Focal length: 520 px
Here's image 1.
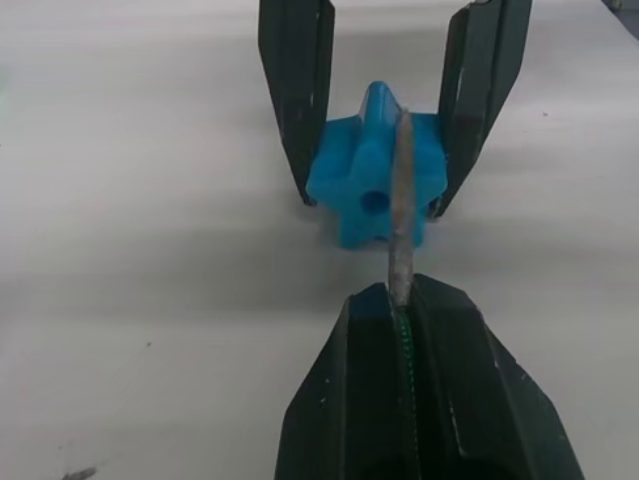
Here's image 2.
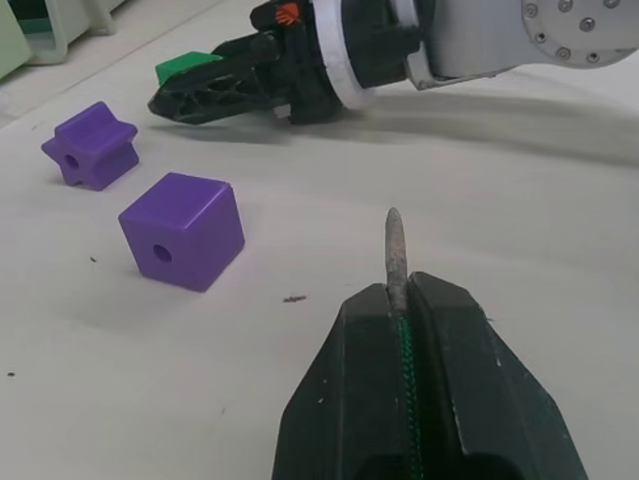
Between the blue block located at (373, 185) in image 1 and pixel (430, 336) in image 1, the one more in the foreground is pixel (430, 336) in image 1.
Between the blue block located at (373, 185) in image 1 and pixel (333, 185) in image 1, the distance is 10 mm.
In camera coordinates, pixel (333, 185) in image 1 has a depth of 124 mm.
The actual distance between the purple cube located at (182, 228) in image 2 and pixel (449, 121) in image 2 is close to 162 mm.
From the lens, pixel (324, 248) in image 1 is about 130 mm away.
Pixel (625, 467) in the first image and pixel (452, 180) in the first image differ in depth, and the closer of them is pixel (625, 467) in the first image.
